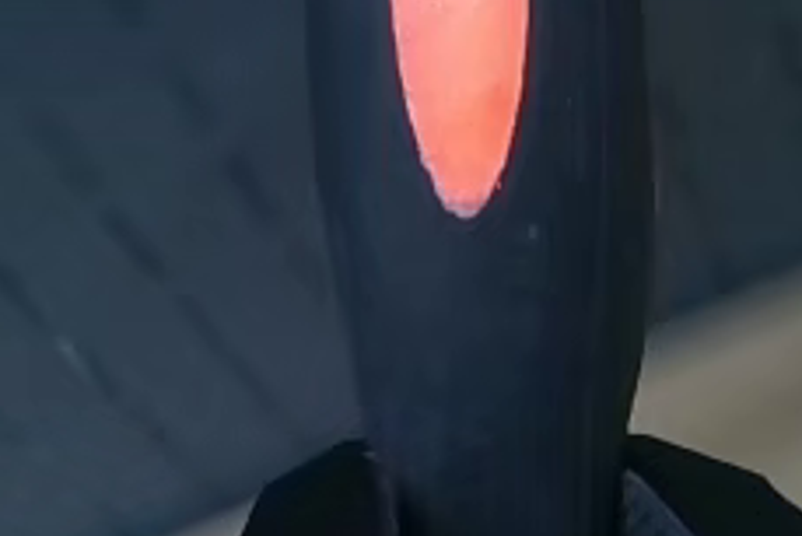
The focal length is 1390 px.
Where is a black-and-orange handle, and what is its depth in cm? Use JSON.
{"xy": [478, 68], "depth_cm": 8.7}
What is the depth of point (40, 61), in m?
0.23
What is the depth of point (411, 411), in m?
0.09
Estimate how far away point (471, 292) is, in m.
0.09
